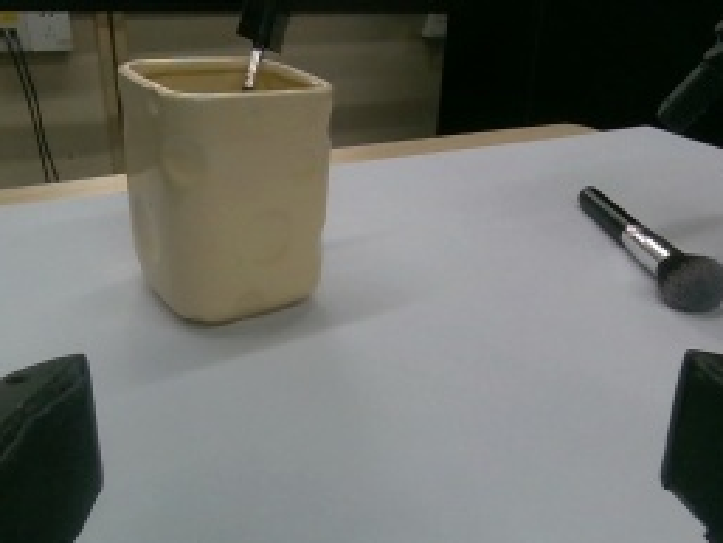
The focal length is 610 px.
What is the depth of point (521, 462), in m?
0.236
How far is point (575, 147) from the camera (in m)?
0.612
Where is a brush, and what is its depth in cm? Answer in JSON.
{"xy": [656, 254], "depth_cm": 36.8}
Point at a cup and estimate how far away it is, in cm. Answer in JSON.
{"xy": [226, 184], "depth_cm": 25.8}
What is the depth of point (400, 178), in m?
0.502
